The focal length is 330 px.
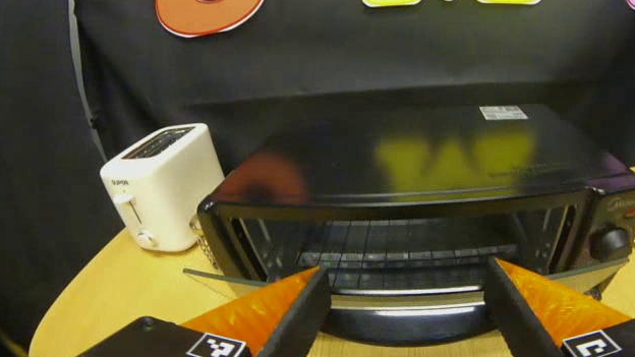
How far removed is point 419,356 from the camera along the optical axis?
243 mm

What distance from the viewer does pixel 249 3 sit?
51.0cm

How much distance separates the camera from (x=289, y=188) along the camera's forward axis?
0.715 ft

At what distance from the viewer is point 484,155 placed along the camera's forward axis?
20.9 centimetres

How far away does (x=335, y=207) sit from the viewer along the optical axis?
0.623 feet

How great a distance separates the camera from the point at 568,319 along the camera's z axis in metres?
0.076

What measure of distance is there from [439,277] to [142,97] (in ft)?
2.198

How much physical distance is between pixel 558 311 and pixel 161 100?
71.3cm

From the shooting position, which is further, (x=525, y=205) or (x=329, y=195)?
(x=329, y=195)

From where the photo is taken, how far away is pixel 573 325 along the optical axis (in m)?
0.071

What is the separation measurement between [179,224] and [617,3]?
2.878 ft

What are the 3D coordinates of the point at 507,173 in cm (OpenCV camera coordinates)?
(11.9, -0.1, 18.0)

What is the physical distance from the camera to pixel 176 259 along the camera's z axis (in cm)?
43.0

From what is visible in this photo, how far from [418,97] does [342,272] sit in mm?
358

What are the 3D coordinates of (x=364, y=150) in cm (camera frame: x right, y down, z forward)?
(3.8, -2.6, 25.7)

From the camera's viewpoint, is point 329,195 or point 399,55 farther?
point 399,55

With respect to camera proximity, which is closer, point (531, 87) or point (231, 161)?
point (531, 87)

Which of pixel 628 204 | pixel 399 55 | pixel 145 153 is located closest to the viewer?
pixel 628 204

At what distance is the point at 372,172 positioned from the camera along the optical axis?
219 millimetres

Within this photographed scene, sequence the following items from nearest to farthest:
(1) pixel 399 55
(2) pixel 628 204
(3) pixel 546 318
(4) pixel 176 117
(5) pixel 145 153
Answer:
(3) pixel 546 318 < (2) pixel 628 204 < (5) pixel 145 153 < (1) pixel 399 55 < (4) pixel 176 117

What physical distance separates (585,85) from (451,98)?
10.81 inches

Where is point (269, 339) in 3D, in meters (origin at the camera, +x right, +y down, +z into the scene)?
(-0.020, 0.060, 0.096)

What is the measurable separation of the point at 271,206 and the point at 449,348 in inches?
8.34
